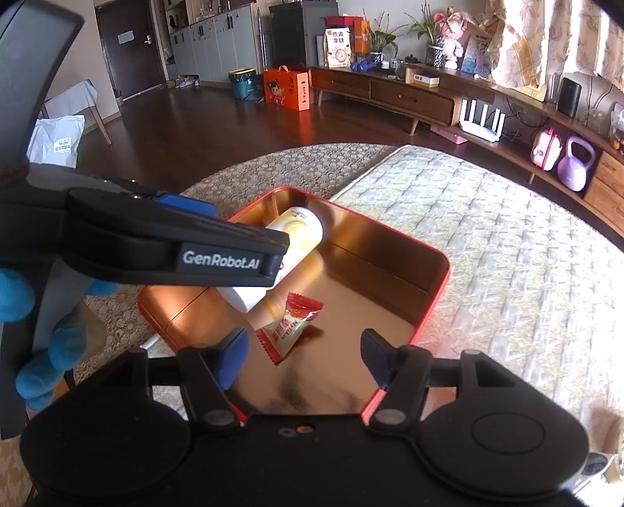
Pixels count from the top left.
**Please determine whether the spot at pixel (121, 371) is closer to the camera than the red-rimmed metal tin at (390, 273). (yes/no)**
yes

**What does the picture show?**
A gripper is held over a copper-coloured tray containing a white and yellow cylinder and a small red packet, in a living room with a long wooden cabinet.

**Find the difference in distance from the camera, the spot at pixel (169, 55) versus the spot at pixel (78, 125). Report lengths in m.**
2.839

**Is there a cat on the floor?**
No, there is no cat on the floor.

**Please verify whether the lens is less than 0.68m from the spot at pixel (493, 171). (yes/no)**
no

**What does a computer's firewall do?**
Filters network traffic

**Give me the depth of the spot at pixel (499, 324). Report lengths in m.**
0.228

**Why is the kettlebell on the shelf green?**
It's purple, not green.

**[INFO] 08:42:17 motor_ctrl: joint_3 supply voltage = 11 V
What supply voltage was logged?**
The logged supply voltage was 11 V.

